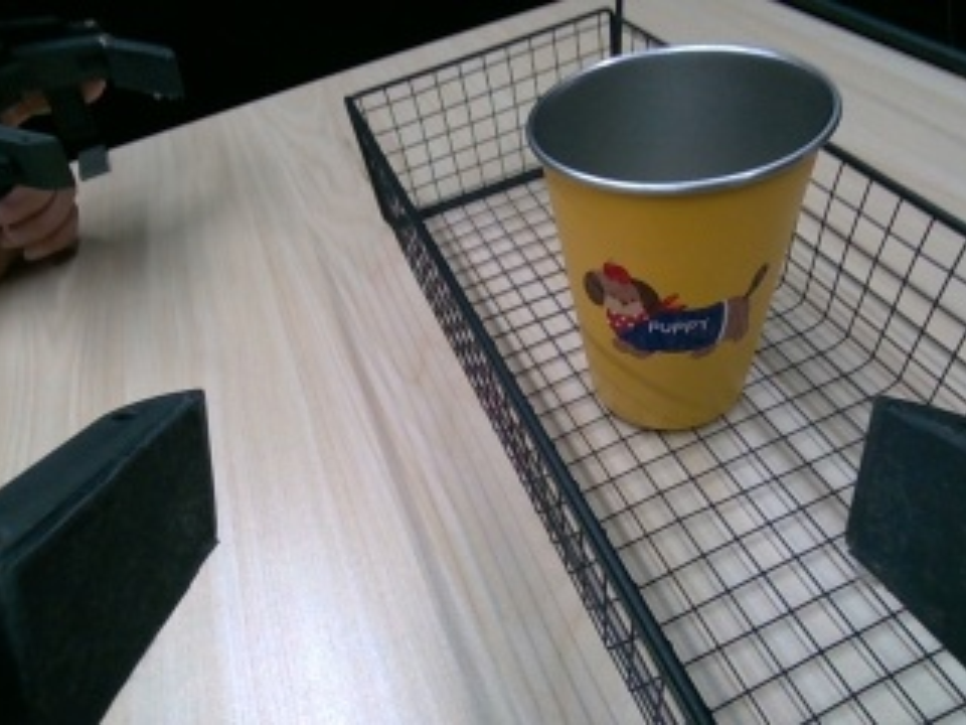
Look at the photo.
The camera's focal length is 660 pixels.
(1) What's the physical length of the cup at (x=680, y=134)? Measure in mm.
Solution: approx. 116 millimeters
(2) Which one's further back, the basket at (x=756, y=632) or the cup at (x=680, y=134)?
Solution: the cup
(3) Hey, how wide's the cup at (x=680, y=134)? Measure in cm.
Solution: approx. 7.2 centimeters
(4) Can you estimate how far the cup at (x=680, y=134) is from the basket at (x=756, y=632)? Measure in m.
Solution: approx. 0.164 meters
